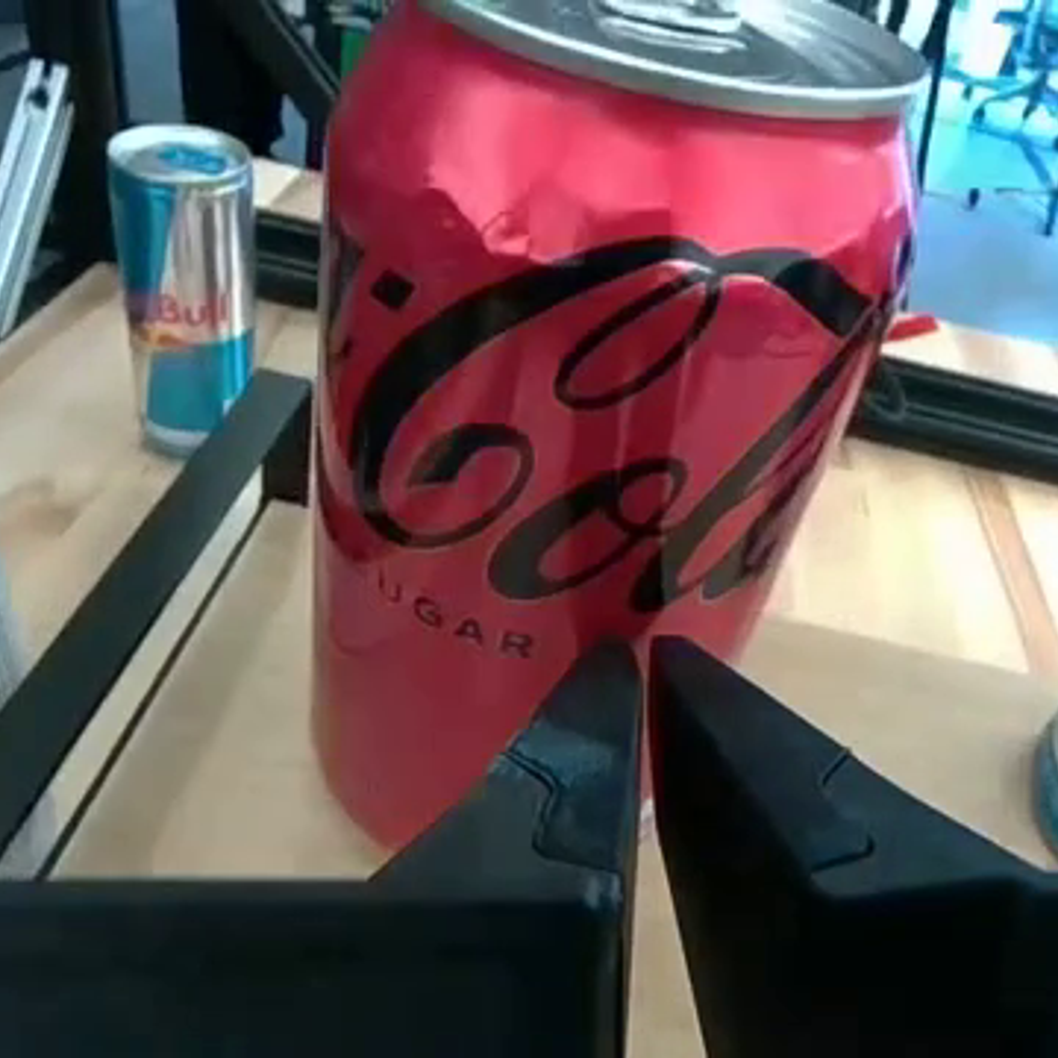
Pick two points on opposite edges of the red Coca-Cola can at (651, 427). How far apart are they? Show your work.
Physical size: about 6.4 cm
Opposite edges: (317, 415), (843, 434)
Size in the image = sqrt((843 - 317)^2 + (434 - 415)^2) = 526 px
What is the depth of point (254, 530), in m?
0.202
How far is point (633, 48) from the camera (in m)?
0.087
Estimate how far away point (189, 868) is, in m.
0.146
